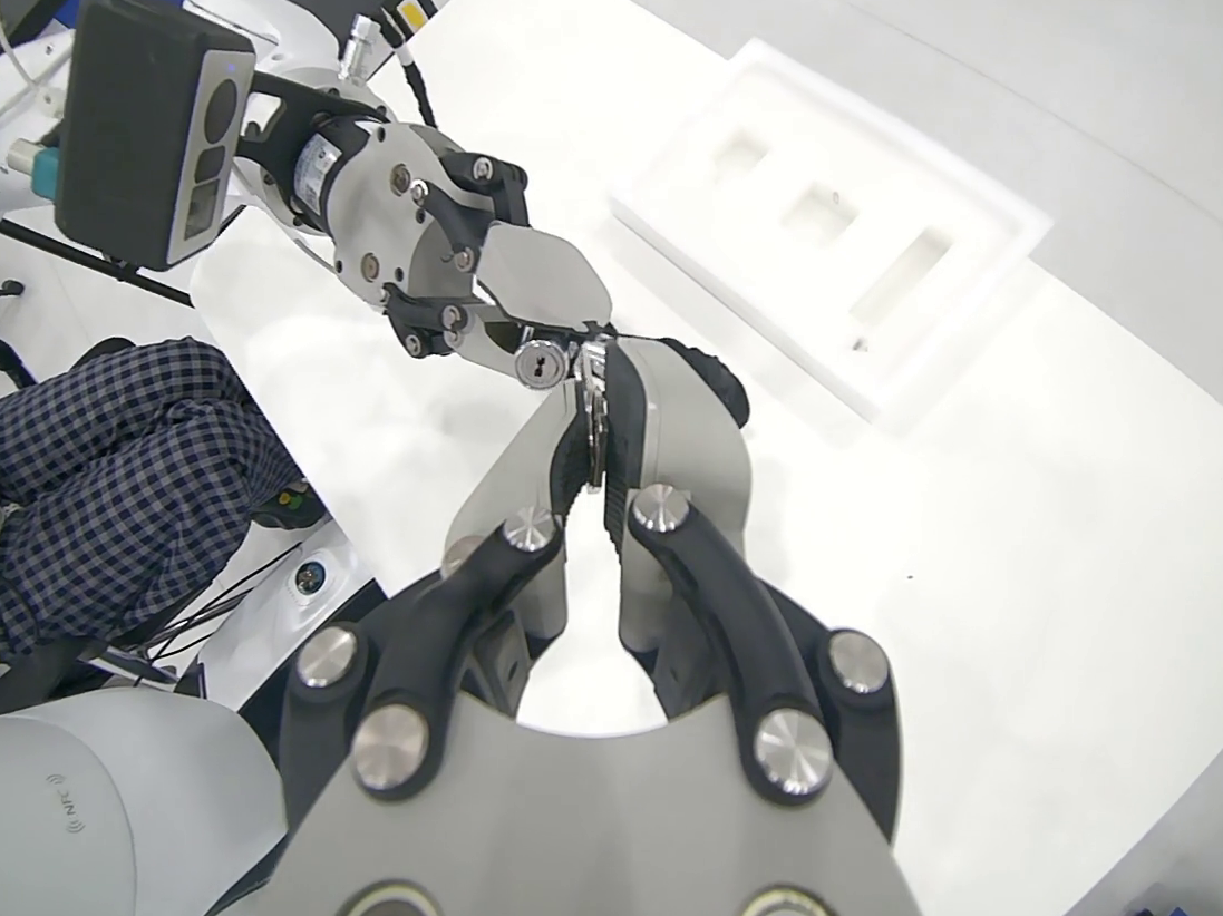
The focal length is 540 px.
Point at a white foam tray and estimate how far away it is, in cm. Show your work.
Pixel: (842, 232)
Endpoints: (698, 108), (963, 323)
Size in pixels = √((963 - 698)² + (323 - 108)²) = 341 px
Physical size ≈ 29.3 cm
Depth = focal length · physical size / size in pixels = 540 · 29.3 / 341 = 46.4 cm
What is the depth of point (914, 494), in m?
0.410
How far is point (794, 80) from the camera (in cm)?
45.8
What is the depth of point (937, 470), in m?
0.409
